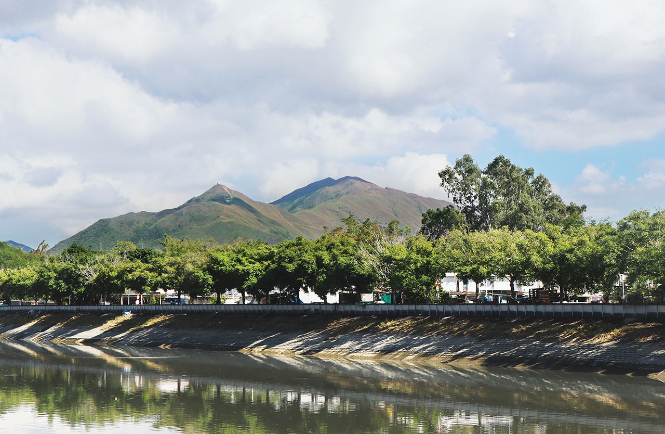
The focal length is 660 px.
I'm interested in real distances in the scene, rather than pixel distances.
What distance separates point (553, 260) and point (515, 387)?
2389 centimetres

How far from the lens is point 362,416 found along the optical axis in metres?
45.4

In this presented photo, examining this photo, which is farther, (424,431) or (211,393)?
(211,393)

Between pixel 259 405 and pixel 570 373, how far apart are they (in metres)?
29.6

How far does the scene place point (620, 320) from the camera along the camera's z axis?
6475 centimetres

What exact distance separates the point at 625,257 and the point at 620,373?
13727mm

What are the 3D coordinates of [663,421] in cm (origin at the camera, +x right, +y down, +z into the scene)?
(2070, 1278, 4122)

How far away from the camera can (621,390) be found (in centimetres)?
5134

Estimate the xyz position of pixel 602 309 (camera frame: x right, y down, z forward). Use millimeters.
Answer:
(27340, 9323, 66688)

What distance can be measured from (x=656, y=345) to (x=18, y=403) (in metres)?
54.1

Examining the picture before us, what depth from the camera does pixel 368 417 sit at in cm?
4484

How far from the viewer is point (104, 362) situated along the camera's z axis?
7994 centimetres

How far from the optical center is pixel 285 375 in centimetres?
6488

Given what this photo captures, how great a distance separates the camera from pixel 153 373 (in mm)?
68250

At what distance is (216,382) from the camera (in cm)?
6172

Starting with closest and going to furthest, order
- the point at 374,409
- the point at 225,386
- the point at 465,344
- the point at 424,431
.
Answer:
the point at 424,431, the point at 374,409, the point at 225,386, the point at 465,344

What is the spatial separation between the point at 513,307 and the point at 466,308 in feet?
19.6

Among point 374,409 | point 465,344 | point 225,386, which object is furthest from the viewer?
point 465,344

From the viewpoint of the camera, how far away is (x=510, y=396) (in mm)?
51031

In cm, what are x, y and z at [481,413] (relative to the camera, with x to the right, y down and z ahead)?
(1031, 1362, 4569)

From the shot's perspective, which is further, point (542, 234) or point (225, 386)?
point (542, 234)

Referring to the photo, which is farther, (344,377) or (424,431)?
(344,377)

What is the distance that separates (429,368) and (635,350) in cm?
1942
